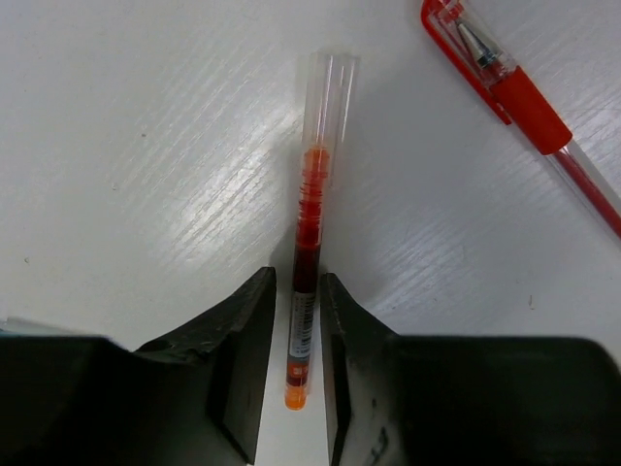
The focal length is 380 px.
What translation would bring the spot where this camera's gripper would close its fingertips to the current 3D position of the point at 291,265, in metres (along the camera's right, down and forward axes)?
(-0.001, -0.005, 0.003)

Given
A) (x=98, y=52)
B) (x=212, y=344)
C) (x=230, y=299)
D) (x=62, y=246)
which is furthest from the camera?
(x=62, y=246)

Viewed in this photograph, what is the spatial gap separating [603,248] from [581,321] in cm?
3.2

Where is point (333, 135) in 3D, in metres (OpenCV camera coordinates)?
(0.008, -0.036, 0.135)

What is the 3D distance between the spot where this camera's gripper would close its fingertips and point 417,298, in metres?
0.05

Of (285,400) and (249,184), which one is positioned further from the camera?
(285,400)

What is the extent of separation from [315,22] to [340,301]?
90 millimetres

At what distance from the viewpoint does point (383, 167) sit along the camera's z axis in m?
0.14

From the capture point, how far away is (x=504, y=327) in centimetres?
15.4

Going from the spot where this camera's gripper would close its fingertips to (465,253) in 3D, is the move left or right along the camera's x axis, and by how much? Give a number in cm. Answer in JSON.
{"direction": "right", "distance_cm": 6.5}

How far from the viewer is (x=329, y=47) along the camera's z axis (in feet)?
0.41

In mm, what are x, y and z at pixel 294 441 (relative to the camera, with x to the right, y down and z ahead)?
(-8, 99, 182)

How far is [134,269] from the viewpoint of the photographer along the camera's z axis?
6.24 inches

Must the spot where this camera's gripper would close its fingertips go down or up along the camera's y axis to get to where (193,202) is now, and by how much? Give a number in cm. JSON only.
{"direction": "up", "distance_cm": 3.0}

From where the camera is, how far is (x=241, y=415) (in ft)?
0.31

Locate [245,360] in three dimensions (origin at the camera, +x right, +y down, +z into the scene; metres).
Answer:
(-0.017, 0.032, 0.099)

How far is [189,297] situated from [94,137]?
2.85 inches

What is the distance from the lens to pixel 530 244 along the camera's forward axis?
14.2 centimetres

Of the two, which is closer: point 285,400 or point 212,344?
point 212,344

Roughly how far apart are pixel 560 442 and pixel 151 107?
0.15 metres

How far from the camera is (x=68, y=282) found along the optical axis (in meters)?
0.16

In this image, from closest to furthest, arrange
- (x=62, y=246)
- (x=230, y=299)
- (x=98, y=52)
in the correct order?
(x=230, y=299) → (x=98, y=52) → (x=62, y=246)

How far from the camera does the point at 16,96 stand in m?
0.14

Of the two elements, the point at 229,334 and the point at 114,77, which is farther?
the point at 114,77

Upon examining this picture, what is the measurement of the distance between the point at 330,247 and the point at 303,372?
55 mm

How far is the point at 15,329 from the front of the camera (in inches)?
6.84

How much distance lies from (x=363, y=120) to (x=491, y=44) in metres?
0.05
